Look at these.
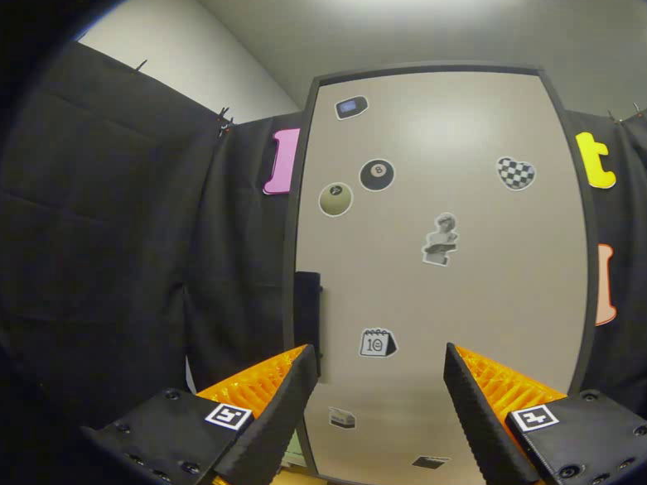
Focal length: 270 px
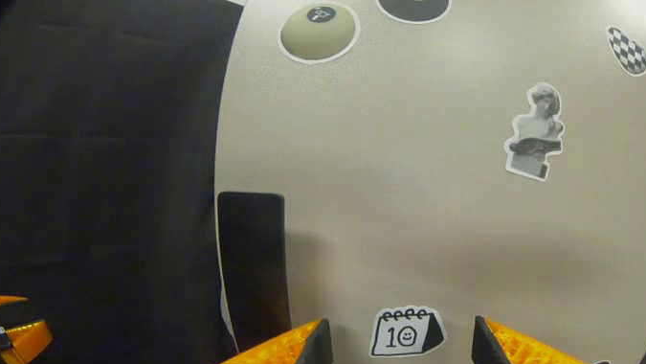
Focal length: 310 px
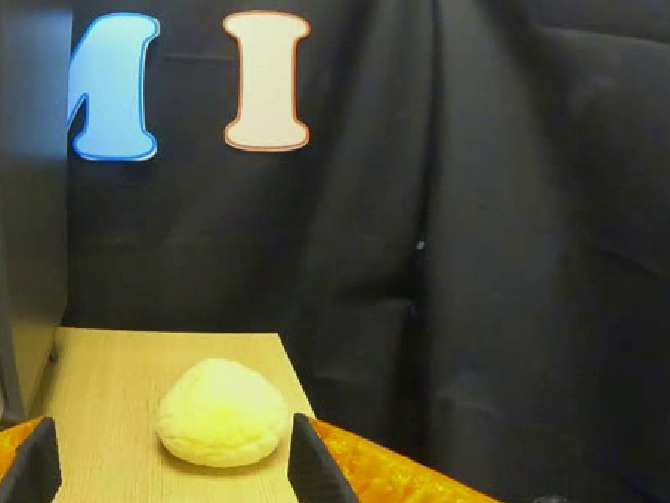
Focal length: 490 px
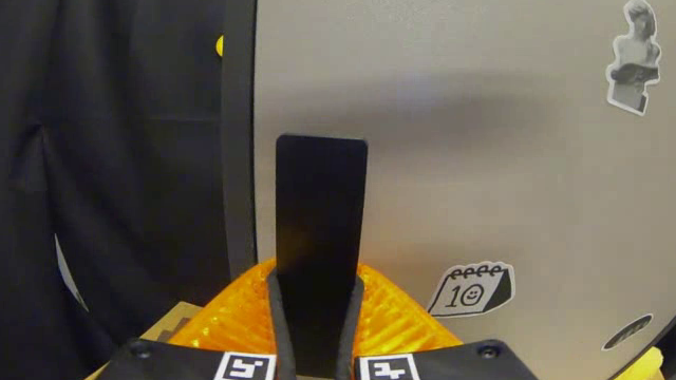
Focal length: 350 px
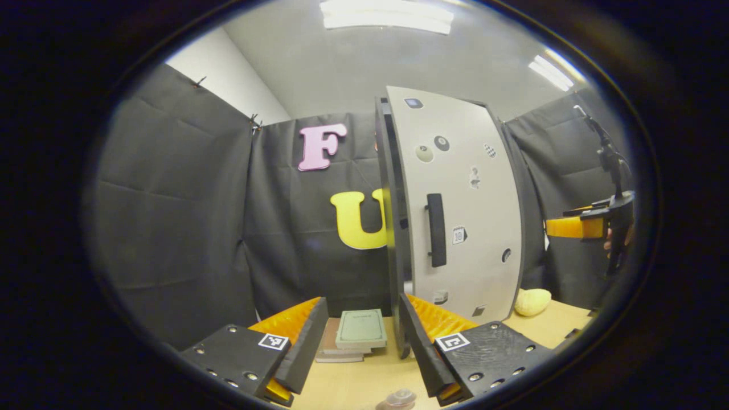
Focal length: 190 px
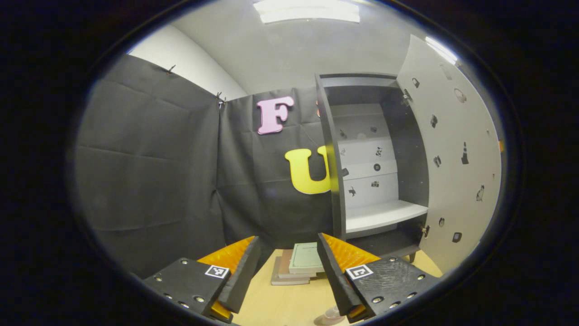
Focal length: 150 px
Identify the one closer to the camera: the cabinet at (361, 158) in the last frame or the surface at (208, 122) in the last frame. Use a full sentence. In the depth comparison of the cabinet at (361, 158) in the last frame and the surface at (208, 122) in the last frame, the closer one is the cabinet at (361, 158) in the last frame.
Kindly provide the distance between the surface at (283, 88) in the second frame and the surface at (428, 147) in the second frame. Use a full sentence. Going straight from the surface at (283, 88) in the second frame to the surface at (428, 147) in the second frame covers 13.3 cm.
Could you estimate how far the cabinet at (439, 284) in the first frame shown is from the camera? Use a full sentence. The range from the camera to the cabinet at (439, 284) in the first frame shown is 25.7 cm.
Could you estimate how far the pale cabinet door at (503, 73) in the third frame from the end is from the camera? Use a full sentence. The camera depth at the pale cabinet door at (503, 73) in the third frame from the end is 11.6 cm.
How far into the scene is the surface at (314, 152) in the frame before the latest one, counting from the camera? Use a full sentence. By my estimate, the surface at (314, 152) in the frame before the latest one is 99.6 cm from the camera.
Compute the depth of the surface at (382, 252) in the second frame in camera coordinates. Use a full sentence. The surface at (382, 252) in the second frame has a depth from the camera of 22.8 cm.
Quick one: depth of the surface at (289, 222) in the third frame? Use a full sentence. Relative to the camera, the surface at (289, 222) in the third frame sits at a depth of 88.1 cm.
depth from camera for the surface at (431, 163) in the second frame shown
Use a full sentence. The camera depth at the surface at (431, 163) in the second frame shown is 22.7 cm.
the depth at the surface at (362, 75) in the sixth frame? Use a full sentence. The camera sees the surface at (362, 75) in the sixth frame at a depth of 45.4 cm.
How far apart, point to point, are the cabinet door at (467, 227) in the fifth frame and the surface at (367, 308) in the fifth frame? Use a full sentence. The vector from the cabinet door at (467, 227) in the fifth frame to the surface at (367, 308) in the fifth frame has a length of 75.1 cm.
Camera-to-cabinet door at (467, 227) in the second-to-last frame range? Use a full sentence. The distance from the camera to the cabinet door at (467, 227) in the second-to-last frame is 33.0 cm.
